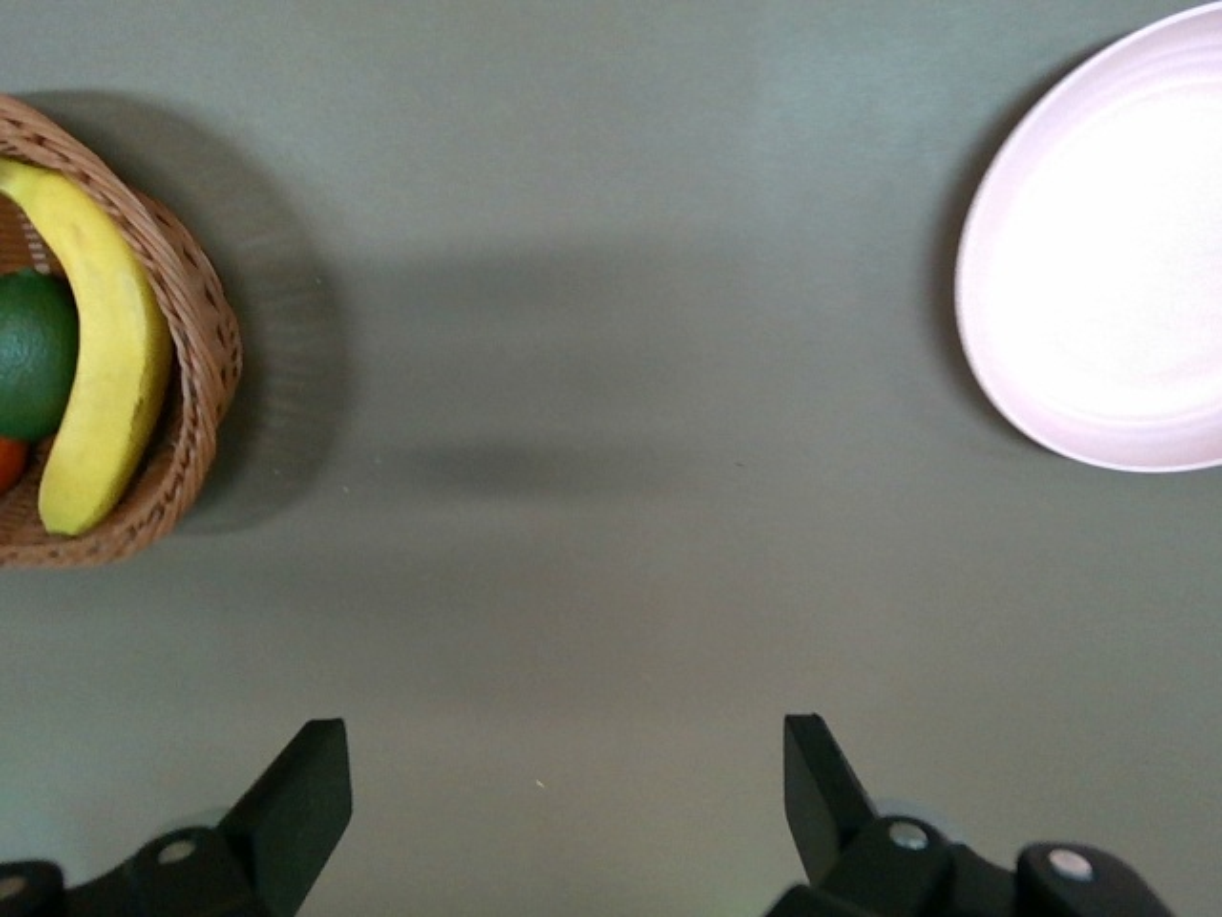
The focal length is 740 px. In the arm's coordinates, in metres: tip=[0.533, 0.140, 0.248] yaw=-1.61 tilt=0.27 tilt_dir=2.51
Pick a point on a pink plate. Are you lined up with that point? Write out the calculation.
Pink plate: pixel (1127, 268)
Spot straight below the gripper: (662, 416)
Error right in the picture ≈ 0.215 m
Error up in the picture ≈ 0.078 m
Picture right, in the arm's axes = (cos(yaw), sin(yaw)) = (cos(-1.61), sin(-1.61)) = (-0.039, -0.999)
Picture up, in the arm's axes = (-sin(yaw), cos(yaw)) = (0.999, -0.039)
Move = error right × picture right + error up × picture up = 0.215 × (-0.039, -0.999) + 0.078 × (0.999, -0.039) = (0.070, -0.218) m
New position = tip + move = (0.533, 0.140) + (0.070, -0.218) = (0.603, -0.078) m
Length of the move = √(0.070² + (-0.218)²) = 0.229 m
Lined up (within 0.02 m)? 0.229 ≥ 0.02, so no
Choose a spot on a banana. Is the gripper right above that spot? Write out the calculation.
Banana: pixel (96, 365)
Spot straight below the gripper: (662, 416)
Error right in the picture ≈ -0.278 m
Error up in the picture ≈ 0.036 m
Picture right, in the arm's axes = (cos(yaw), sin(yaw)) = (cos(-1.61), sin(-1.61)) = (-0.039, -0.999)
Picture up, in the arm's axes = (-sin(yaw), cos(yaw)) = (0.999, -0.039)
Move = error right × picture right + error up × picture up = -0.278 × (-0.039, -0.999) + 0.036 × (0.999, -0.039) = (0.047, 0.276) m
New position = tip + move = (0.533, 0.140) + (0.047, 0.276) = (0.580, 0.416) m
Length of the move = √(0.047² + 0.276²) = 0.280 m
Lined up (within 0.02 m)? 0.280 ≥ 0.02, so no
